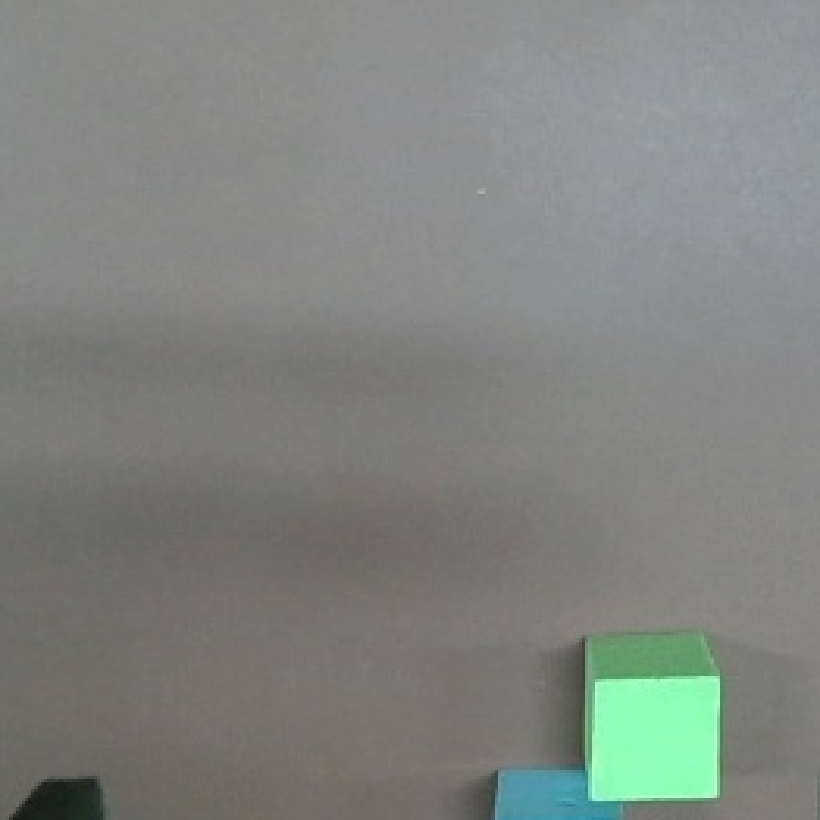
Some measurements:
<question>In an upside-down mirrored copy of this picture, flipped only top to bottom, which half holds the green cube @ (652,686): right or left?</question>
<answer>right</answer>
<question>The green cube @ (652,686) sits toward which compass direction, west or east, if this photo was taken with the camera level and looking north?</question>
<answer>east</answer>
